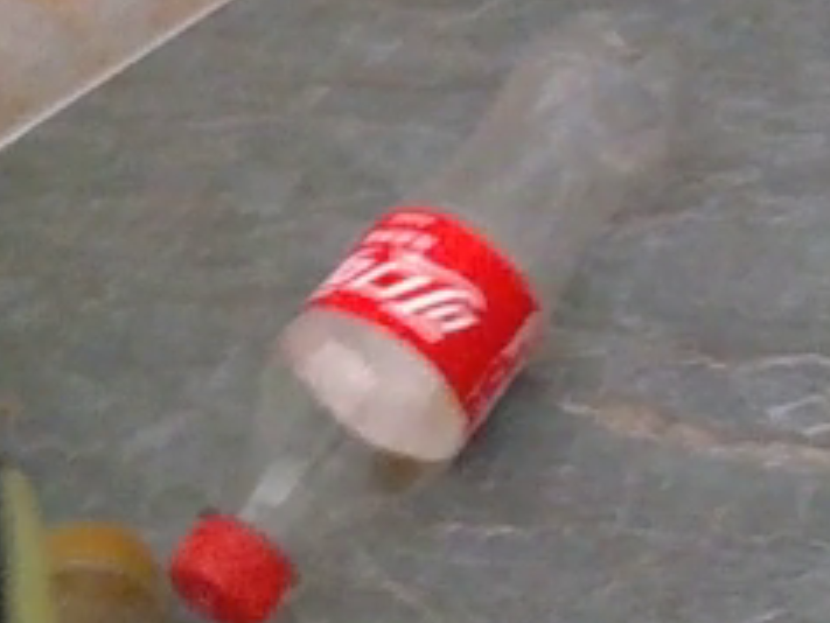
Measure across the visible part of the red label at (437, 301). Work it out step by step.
True size ~ 5.9 cm
Opposite edges: (358, 241), (520, 364)
Apparent size = sqrt((520 - 358)**2 + (364 - 241)**2) = 203 px
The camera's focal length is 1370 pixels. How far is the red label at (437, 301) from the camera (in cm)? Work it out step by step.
Depth = focal length * true size / apparent size = 1370 * 5.9 / 203 = 39.8 cm
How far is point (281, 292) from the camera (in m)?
0.503
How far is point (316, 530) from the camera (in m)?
0.369
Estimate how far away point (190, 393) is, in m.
0.474
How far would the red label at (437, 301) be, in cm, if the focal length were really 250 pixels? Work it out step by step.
Depth = focal length * true size / apparent size = 250 * 5.9 / 203 = 7.3 cm
